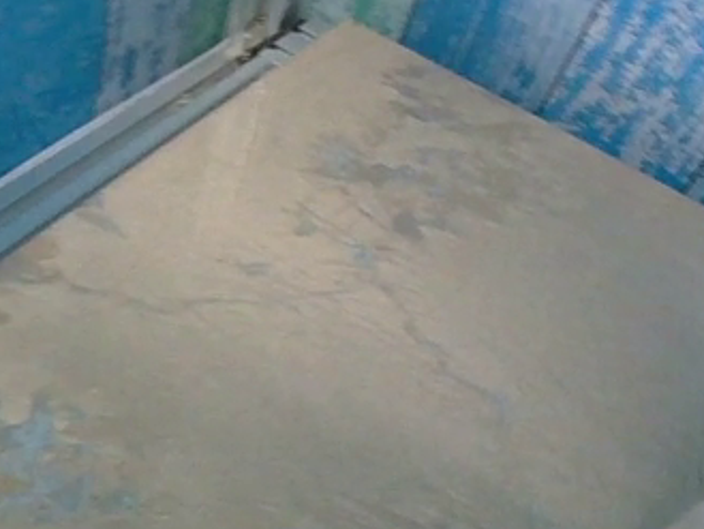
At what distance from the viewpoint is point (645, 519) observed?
0.300 metres

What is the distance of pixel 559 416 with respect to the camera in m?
0.324

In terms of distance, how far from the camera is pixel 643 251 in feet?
1.390

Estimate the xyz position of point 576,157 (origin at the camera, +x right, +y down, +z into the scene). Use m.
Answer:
(0.123, -0.058, 0.470)

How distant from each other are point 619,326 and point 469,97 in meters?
0.169

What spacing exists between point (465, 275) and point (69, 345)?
17.2cm

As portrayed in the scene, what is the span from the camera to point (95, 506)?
0.783 ft

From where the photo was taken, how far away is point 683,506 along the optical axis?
0.310m

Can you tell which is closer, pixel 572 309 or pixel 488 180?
pixel 572 309

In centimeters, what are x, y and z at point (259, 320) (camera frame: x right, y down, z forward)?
(-3.5, 2.1, 31.2)

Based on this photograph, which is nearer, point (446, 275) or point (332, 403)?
point (332, 403)

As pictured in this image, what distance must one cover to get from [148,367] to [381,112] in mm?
215

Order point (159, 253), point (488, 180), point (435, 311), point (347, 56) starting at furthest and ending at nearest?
point (347, 56) > point (488, 180) > point (435, 311) > point (159, 253)

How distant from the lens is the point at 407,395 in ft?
1.010

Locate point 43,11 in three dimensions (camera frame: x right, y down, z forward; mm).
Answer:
(-130, -107, 353)

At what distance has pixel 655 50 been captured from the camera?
466 millimetres

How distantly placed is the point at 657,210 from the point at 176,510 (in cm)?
31.7

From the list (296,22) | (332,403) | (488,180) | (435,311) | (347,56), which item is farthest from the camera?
(296,22)

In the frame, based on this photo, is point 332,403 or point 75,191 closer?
point 332,403

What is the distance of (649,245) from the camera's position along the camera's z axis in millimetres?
430

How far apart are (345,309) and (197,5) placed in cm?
23.6

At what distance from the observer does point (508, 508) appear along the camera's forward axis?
28.5cm

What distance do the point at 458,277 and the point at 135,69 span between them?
213 mm
